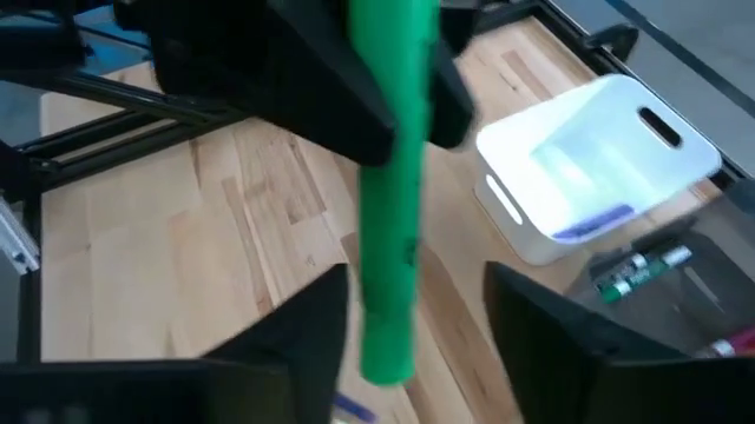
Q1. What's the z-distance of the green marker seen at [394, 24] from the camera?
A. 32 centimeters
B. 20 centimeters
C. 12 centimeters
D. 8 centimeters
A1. D

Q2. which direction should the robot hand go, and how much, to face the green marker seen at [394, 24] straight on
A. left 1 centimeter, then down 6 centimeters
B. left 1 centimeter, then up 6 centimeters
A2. B

